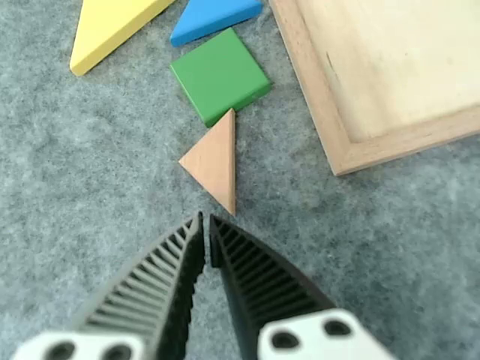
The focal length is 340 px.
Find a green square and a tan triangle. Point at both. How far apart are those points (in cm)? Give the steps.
Green square: at (220, 78), depth ~ 15.6 cm
Tan triangle: at (208, 161), depth ~ 14.8 cm
Gap across the image ~ 3.9 cm
Depth gap = 15.6 - 14.8 = 0.8 cm
Total distance = sqrt(gap across the image**2 + depth gap**2) = sqrt(3.9**2 + 0.8**2) = 4.0 cm
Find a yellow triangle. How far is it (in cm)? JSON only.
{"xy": [109, 22], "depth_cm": 17.0}
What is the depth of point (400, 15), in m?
0.164
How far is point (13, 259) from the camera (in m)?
0.156
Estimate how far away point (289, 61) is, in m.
0.164
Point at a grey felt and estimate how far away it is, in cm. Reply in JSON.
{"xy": [94, 184], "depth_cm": 16.0}
